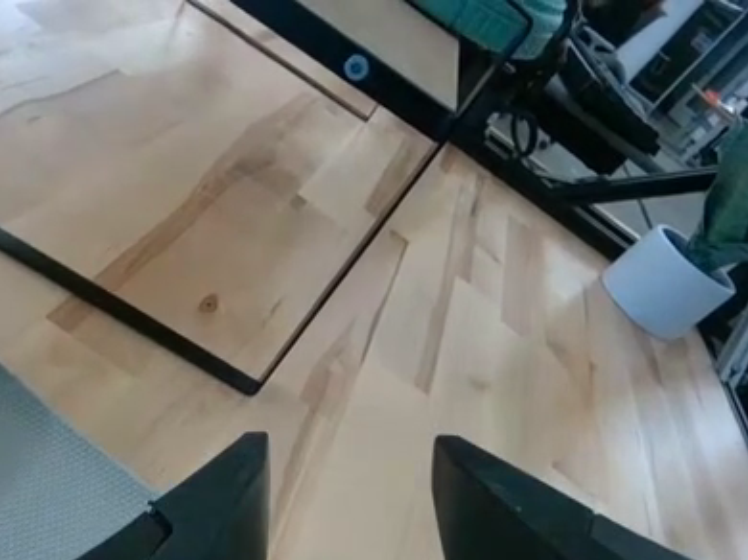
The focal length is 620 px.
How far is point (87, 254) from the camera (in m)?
0.258
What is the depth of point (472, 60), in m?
0.213
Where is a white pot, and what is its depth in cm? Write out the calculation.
Position in the image: (660, 288)
Edges: (629, 249), (700, 319)
Size in pixels = sqrt((700 - 629)**2 + (319 - 249)**2) = 100 px
Real size ~ 9.3 cm
Distance = focal length * real size / size in pixels = 620 * 9.3 / 100 = 57.7 cm
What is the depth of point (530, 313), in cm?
44.3
